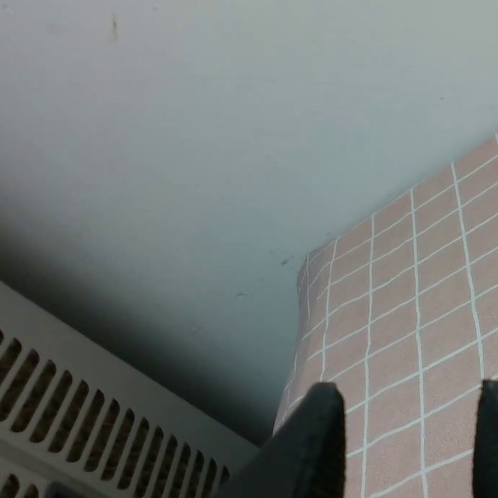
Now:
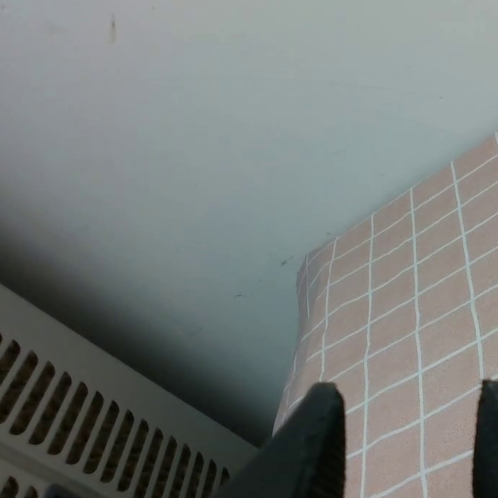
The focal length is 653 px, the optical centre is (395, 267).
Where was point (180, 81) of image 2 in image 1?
[182, 81]
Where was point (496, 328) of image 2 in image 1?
[496, 327]
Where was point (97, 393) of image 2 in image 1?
[98, 391]
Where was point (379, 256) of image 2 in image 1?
[379, 256]
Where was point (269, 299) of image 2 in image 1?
[269, 298]
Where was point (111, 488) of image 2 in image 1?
[111, 486]
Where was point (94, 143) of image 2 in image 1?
[95, 143]
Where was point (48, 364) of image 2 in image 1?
[49, 362]
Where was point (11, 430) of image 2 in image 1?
[12, 428]
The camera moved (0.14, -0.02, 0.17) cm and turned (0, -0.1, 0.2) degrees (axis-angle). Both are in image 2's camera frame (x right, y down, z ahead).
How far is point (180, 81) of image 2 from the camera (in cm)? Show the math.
In image 1: (182, 81)
Lens distortion: small
Corrected for the turn = (182, 81) rotated by (0, 0.1, -0.2) degrees = (183, 82)
Shift in x = 183 − 180 = 3 px, too small to triangulate
Estimated depth ≈ 53.9 cm
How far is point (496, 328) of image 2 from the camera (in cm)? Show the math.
In image 1: (496, 327)
Lens distortion: small
Corrected for the turn = (496, 327) rotated by (0, 0.1, -0.2) degrees = (497, 327)
Shift in x = 497 − 496 = 1 px, too small to triangulate
Estimated depth ≈ 39.9 cm
